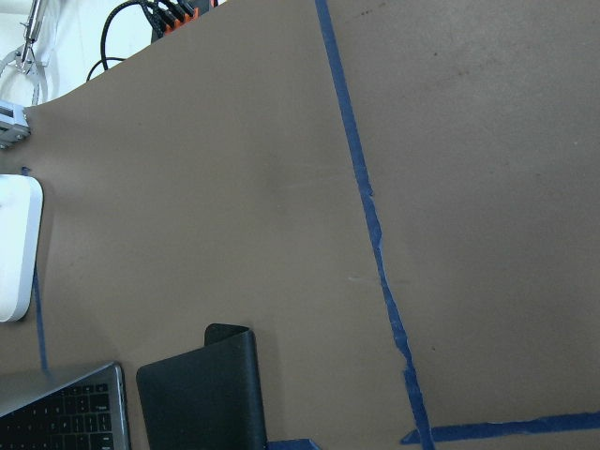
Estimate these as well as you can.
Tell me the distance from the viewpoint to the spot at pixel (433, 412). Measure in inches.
around 12.0 in
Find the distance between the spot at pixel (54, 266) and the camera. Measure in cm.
around 48.8 cm
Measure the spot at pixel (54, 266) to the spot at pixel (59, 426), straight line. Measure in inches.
around 6.7 in
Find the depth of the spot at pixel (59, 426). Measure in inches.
around 17.7 in
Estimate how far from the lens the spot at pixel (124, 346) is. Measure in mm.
around 435 mm
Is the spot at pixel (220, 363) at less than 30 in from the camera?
yes
